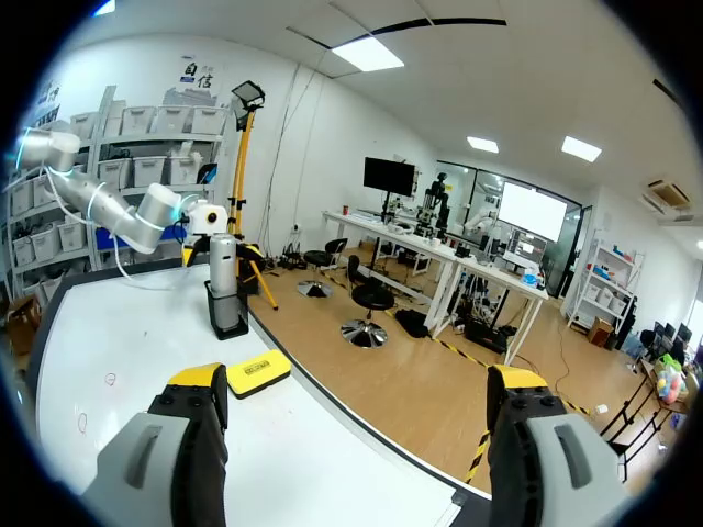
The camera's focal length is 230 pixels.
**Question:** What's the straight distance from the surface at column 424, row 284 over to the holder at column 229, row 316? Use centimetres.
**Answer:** 305.2cm

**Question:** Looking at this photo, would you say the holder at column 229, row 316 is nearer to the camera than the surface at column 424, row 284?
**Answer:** yes

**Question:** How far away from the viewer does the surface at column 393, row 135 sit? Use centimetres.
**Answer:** 384.5cm

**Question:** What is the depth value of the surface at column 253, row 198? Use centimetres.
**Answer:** 238.3cm

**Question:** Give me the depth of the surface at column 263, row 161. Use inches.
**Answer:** 90.4in

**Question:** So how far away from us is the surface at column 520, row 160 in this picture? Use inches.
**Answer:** 140.9in

